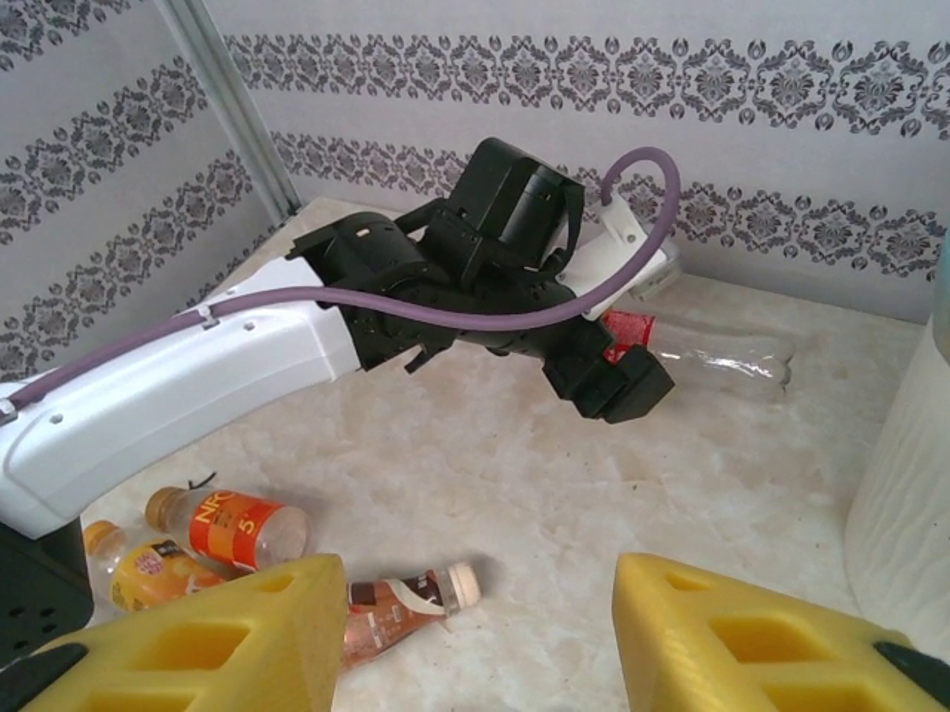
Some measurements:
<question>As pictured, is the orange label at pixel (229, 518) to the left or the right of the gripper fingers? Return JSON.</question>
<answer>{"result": "left"}</answer>
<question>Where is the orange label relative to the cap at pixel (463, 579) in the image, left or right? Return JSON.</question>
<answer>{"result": "left"}</answer>
